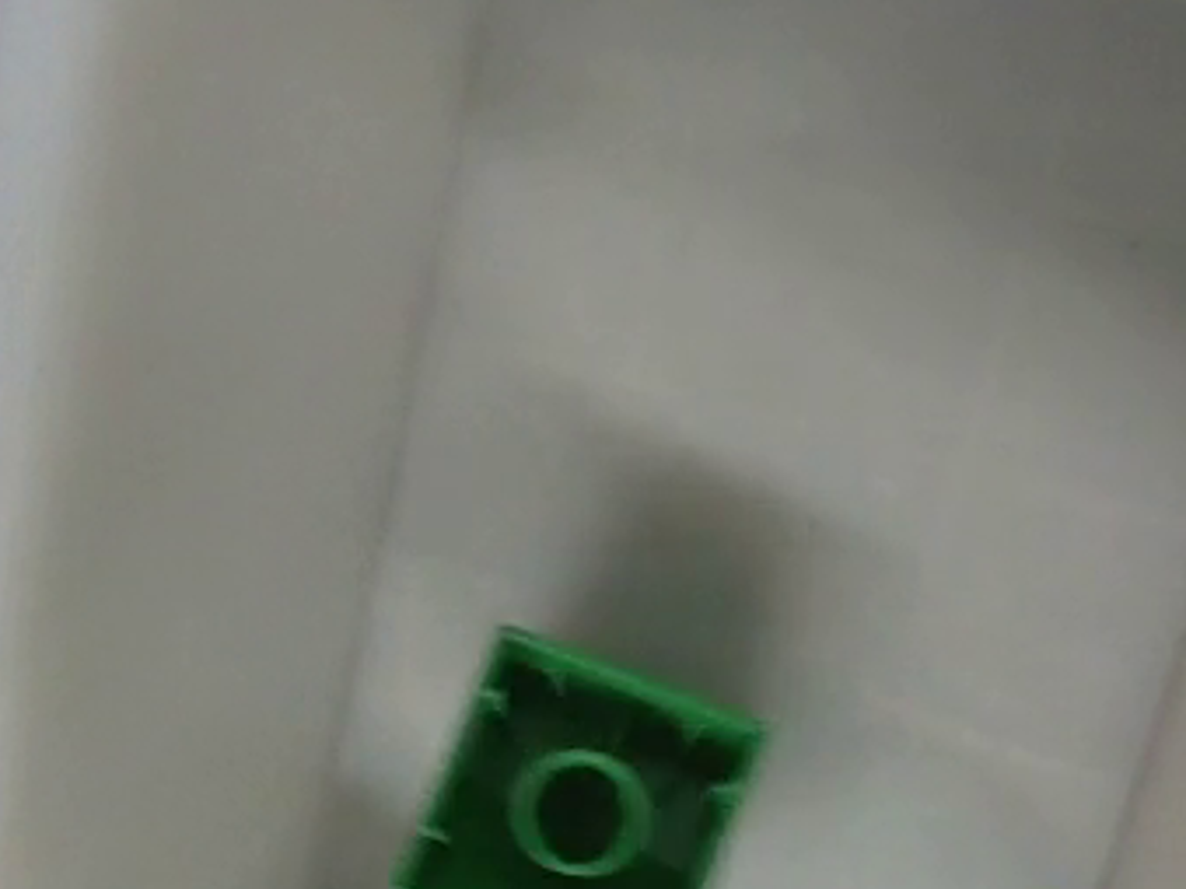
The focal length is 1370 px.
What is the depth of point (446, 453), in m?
0.181
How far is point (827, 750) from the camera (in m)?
0.171
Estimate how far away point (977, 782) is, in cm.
16.5
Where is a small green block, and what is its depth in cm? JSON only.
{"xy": [593, 782], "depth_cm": 15.9}
